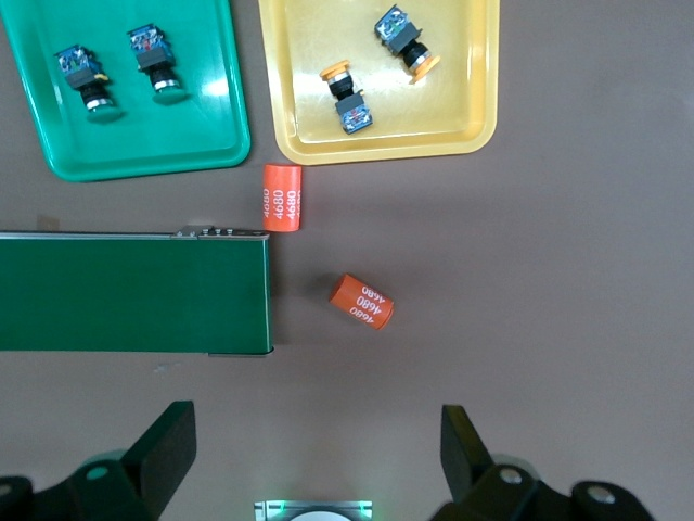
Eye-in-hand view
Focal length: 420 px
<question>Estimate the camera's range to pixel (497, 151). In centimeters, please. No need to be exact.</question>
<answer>53 cm</answer>
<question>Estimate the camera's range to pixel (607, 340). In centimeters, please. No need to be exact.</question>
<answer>61 cm</answer>
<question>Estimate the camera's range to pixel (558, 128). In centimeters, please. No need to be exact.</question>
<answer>53 cm</answer>
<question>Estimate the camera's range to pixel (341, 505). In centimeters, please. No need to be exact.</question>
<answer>71 cm</answer>
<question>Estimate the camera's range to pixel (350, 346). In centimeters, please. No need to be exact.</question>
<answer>61 cm</answer>
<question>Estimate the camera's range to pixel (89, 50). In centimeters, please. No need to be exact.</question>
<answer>49 cm</answer>
